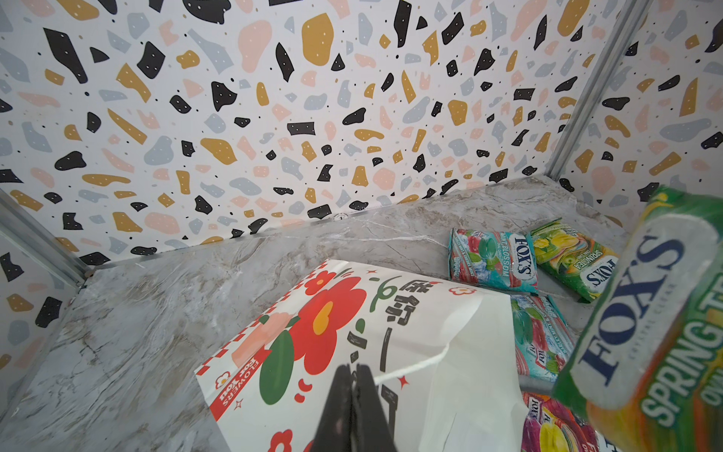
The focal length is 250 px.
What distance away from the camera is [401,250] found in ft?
1.733

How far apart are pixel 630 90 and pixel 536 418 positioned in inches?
26.24

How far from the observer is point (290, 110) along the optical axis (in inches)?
18.59

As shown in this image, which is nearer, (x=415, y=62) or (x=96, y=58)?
(x=96, y=58)

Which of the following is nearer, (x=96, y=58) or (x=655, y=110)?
(x=96, y=58)

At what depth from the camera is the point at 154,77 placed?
390mm

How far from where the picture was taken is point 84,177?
1.470 ft

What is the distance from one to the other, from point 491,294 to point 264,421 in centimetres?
18.4

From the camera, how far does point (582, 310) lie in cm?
42.0

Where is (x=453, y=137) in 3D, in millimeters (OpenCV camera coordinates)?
(226, -223, 593)

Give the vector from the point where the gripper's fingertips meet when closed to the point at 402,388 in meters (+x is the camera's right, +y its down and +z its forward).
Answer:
(0.024, 0.020, 0.035)

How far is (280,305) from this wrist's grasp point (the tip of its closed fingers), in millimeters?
241

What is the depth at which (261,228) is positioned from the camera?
0.614m

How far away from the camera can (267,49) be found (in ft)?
1.338

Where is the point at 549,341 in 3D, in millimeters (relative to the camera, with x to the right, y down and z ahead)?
(279, 138, 364)

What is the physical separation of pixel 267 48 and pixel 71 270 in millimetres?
580

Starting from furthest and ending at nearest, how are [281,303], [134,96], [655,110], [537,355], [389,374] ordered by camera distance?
[655,110]
[134,96]
[537,355]
[281,303]
[389,374]

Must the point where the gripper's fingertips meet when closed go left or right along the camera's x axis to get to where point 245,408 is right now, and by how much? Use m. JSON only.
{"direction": "left", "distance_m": 0.091}

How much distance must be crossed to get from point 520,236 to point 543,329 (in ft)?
0.561

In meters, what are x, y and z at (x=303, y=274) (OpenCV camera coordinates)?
(-0.106, 0.064, 0.499)

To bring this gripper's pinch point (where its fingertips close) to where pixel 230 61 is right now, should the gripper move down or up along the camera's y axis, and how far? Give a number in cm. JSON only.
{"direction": "up", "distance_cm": 31.7}

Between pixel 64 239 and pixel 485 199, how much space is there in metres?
0.923

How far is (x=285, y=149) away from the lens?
513 mm

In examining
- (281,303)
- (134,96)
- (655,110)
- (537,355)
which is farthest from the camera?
(655,110)

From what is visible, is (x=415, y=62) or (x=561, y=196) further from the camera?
(x=561, y=196)

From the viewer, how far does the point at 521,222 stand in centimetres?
57.0

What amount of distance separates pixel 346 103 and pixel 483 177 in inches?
16.90
